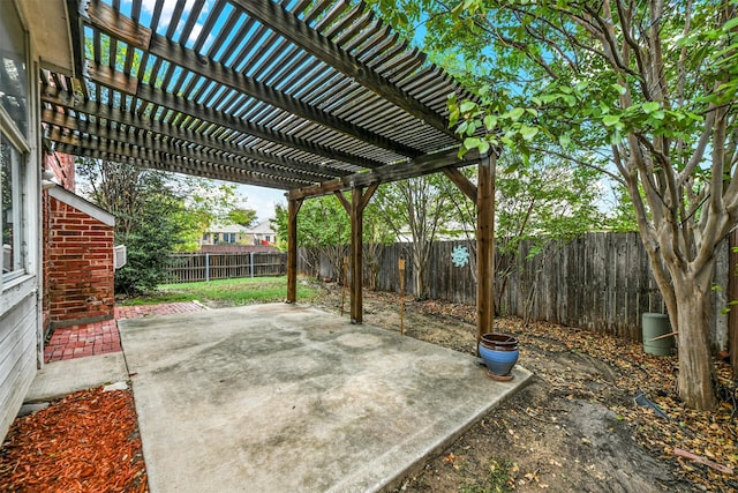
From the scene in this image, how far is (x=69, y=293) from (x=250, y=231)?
1208 inches

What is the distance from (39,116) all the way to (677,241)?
5784 millimetres

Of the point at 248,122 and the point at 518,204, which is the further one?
the point at 518,204

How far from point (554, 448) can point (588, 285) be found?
148 inches

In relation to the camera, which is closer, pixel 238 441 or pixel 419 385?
pixel 238 441

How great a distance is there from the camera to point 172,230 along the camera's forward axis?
26.1 ft

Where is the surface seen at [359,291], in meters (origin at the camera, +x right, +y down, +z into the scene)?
(-0.17, 0.80, 5.29)

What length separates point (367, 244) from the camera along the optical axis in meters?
9.64

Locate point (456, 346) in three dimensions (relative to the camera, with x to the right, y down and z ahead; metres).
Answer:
(1.24, 1.42, 4.21)

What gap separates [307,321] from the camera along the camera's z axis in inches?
206

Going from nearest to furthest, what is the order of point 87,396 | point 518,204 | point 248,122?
1. point 87,396
2. point 248,122
3. point 518,204

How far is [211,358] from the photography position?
11.1 feet

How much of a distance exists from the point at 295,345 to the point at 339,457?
223cm

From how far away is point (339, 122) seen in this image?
3.37 metres

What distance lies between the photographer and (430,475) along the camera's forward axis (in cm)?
185

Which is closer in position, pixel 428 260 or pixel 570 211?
pixel 570 211

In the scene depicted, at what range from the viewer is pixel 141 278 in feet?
24.0

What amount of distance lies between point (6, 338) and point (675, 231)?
5178 millimetres

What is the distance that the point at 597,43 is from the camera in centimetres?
392

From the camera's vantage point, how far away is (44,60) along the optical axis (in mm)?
2543

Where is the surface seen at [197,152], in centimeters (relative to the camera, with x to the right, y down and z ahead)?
(-254, -139, 441)

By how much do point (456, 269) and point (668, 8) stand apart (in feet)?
17.4

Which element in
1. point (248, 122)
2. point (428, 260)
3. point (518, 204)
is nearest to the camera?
point (248, 122)
